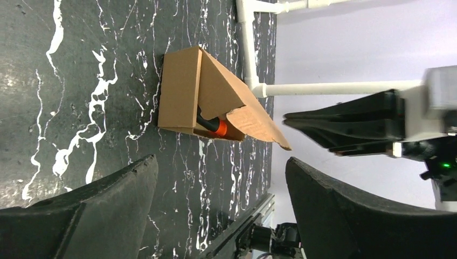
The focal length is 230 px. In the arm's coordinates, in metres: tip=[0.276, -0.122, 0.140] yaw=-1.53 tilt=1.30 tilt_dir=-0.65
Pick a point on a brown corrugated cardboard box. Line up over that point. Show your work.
Brown corrugated cardboard box: pixel (199, 82)
Spot straight below the gripper: (87, 149)
Error right in the picture ≈ 0.103 m
Error up in the picture ≈ 0.070 m
Picture right, in the arm's axes = (cos(yaw), sin(yaw)) = (cos(-1.53), sin(-1.53)) = (0.041, -0.999)
Picture up, in the arm's axes = (-sin(yaw), cos(yaw)) = (0.999, 0.041)
Move = error right * picture right + error up * picture up = 0.103 * (0.041, -0.999) + 0.070 * (0.999, 0.041) = (0.074, -0.100) m
Goal = tip + move = (0.276, -0.122) + (0.074, -0.100) = (0.350, -0.222) m
Length of the move = sqrt(0.074^2 + (-0.100)^2) = 0.124 m
Lined up before the move (within 0.02 m)? 0.124 >= 0.02, so no
